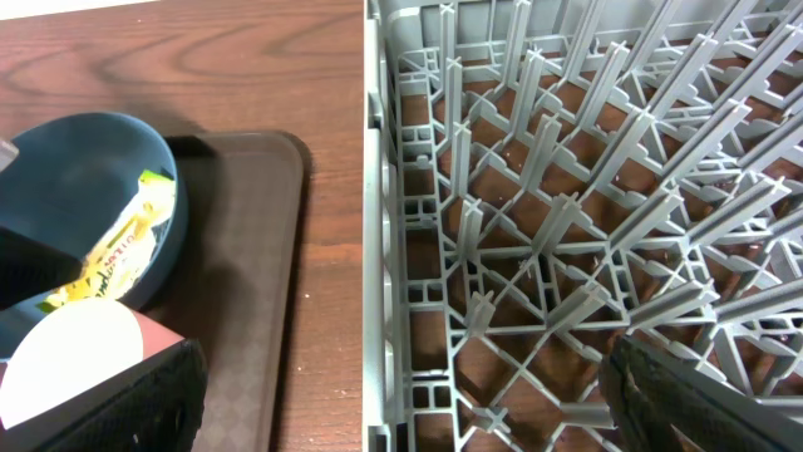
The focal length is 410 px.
left or right for the pinkish cup @ (75, 364)
[a] left [b] right
[a]
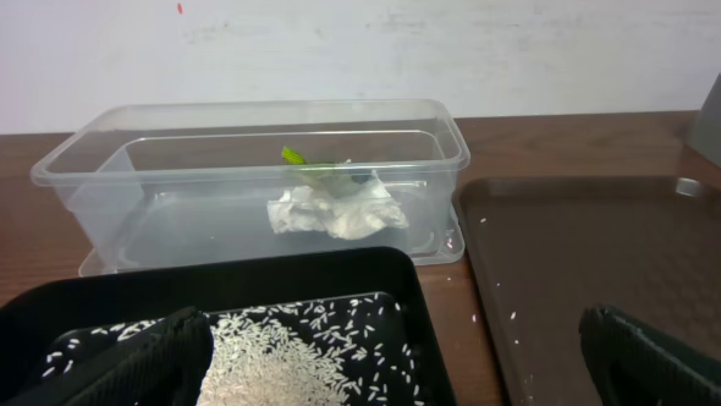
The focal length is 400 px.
left or right for the yellow-green wrapper @ (297, 159)
[a] left [b] right
[a]
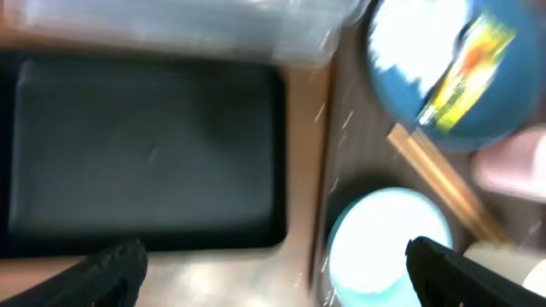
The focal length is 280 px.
left or right for the black tray @ (145, 146)
[a] right [b] left
[b]
